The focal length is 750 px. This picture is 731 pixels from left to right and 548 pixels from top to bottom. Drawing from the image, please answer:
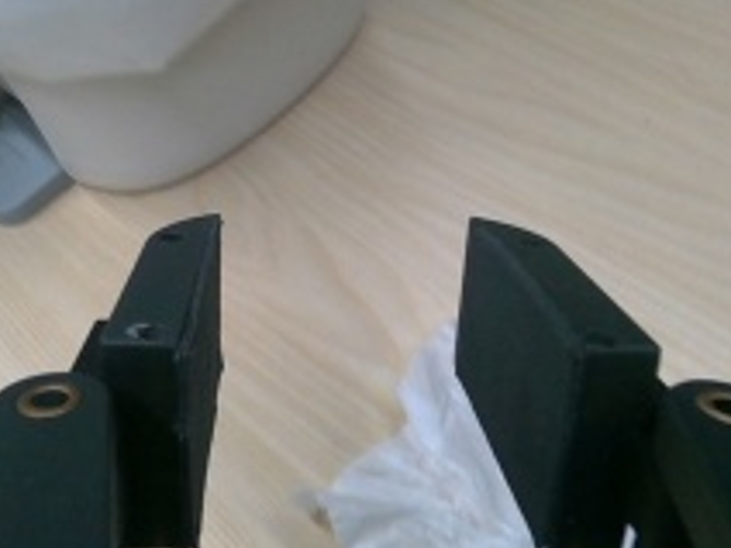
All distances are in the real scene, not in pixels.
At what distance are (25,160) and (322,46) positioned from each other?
13.5cm

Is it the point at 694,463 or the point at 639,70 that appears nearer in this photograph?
the point at 694,463

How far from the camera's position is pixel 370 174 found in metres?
0.30

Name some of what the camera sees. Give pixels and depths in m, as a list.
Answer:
- crumpled white tissue [436, 532]: 0.220 m

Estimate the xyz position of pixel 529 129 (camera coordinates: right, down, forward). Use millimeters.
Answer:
(66, -60, 317)

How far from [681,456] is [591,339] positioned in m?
0.01

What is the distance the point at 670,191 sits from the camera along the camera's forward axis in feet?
0.98

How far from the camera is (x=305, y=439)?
0.812 feet

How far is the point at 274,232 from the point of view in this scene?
291 millimetres

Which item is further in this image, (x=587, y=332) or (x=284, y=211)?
(x=284, y=211)

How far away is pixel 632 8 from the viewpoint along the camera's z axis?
356 millimetres

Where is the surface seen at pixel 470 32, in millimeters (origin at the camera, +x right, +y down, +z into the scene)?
(48, -112, 349)

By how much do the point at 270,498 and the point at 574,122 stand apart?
0.19 metres

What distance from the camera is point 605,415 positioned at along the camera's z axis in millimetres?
75

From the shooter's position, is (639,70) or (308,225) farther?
(639,70)

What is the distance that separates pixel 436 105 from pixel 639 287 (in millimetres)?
111

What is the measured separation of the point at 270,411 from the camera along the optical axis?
0.25 meters

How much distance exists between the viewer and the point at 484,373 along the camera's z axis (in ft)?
0.32
